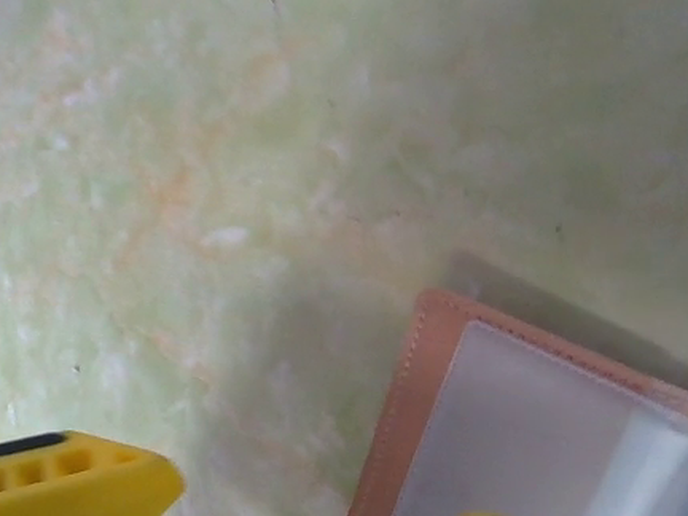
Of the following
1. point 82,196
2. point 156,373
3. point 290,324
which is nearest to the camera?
point 290,324

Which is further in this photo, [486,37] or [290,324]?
[290,324]

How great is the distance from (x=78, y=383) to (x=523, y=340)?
255 millimetres

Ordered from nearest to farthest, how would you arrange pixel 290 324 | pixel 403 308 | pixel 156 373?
pixel 403 308 → pixel 290 324 → pixel 156 373

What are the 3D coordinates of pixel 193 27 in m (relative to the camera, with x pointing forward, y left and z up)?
(0.265, 0.064, 0.097)

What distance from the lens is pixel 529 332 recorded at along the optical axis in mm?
164

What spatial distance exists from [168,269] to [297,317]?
0.273ft

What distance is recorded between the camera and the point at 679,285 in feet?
0.466

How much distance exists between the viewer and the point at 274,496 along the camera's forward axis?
0.732 ft

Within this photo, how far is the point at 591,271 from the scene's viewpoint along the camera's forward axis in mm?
154

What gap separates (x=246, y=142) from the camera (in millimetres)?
240

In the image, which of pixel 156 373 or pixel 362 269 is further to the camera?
pixel 156 373

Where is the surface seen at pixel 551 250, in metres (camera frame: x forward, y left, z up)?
(0.161, -0.052, 0.002)

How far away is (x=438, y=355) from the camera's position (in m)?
0.181

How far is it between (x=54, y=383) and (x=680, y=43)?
339mm

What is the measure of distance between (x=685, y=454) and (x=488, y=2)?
0.124m

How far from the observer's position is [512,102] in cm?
17.0

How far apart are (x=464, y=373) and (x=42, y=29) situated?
1.092 feet

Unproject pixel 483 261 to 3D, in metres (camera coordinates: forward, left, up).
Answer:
(0.173, -0.038, -0.001)

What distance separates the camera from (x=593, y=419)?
0.498 ft

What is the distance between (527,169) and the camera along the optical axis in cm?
16.6

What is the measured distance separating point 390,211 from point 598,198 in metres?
0.061

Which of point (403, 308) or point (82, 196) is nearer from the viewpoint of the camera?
point (403, 308)
